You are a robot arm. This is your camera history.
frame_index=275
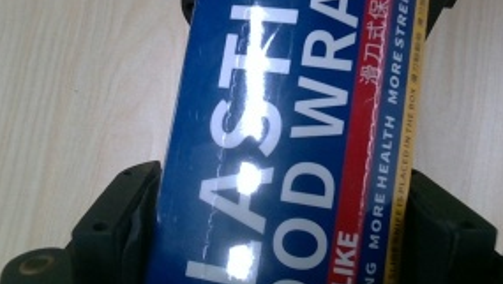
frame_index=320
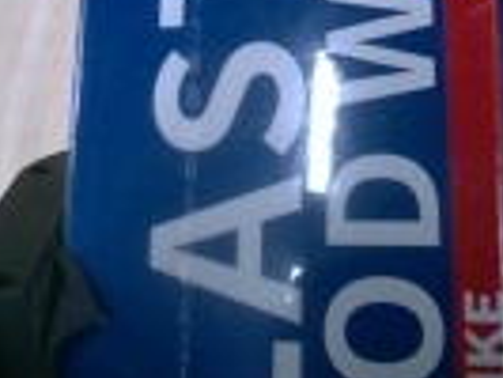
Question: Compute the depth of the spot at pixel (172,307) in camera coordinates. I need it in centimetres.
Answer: 7.9 cm.

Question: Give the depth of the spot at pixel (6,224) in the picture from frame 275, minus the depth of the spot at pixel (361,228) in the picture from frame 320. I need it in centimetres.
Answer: 12.3 cm.

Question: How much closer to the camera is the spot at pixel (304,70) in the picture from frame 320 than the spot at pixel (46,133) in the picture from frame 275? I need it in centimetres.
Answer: 13.0 cm.

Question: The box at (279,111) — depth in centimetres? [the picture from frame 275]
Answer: 6.7 cm.

